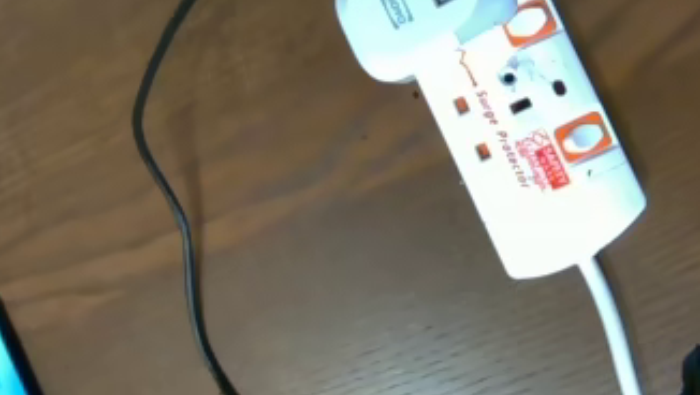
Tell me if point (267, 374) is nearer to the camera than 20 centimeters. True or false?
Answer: False.
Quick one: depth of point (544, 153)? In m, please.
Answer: Around 0.30 meters.
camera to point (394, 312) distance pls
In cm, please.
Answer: Around 35 centimeters.
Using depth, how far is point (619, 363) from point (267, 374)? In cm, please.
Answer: Around 17 centimeters.
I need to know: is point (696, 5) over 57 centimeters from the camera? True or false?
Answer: False.
